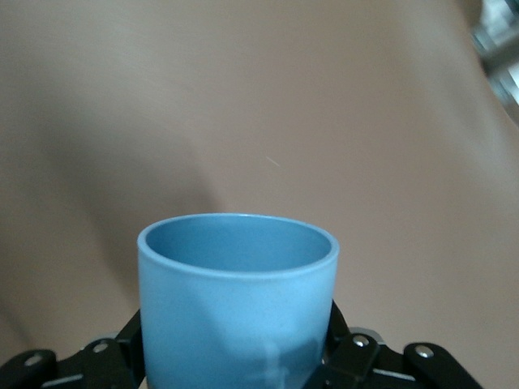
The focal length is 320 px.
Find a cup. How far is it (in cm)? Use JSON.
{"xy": [237, 285], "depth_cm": 9.0}
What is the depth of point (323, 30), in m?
0.314
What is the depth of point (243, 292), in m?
0.091
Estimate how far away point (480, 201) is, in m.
0.331
